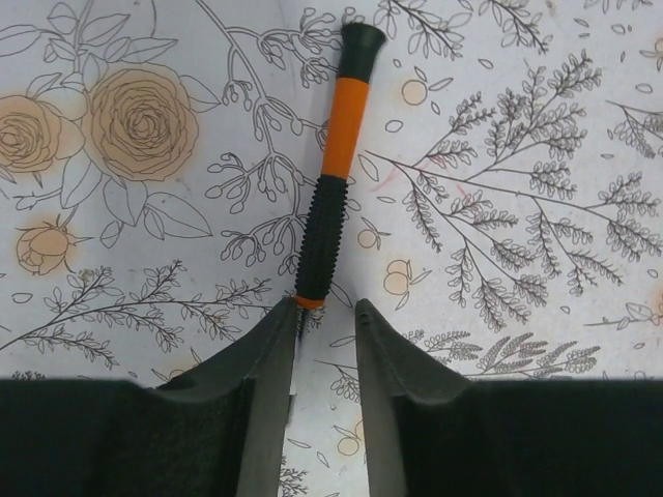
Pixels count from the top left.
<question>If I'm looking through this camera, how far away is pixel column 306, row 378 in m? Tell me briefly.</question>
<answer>Maybe 0.154 metres.</answer>
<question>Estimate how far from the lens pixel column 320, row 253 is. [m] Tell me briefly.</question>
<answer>0.136 metres or so.</answer>
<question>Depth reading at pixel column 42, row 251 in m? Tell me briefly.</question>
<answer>Approximately 0.141 metres.</answer>
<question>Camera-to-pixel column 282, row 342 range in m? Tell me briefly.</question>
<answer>Somewhere near 0.105 metres.</answer>
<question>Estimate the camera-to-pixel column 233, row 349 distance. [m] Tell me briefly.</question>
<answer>It's 0.094 metres away.</answer>
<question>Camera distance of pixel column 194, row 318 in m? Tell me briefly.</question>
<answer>About 0.148 metres from the camera.</answer>
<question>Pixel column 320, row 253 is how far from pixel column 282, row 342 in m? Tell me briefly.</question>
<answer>It comes to 0.040 metres.</answer>
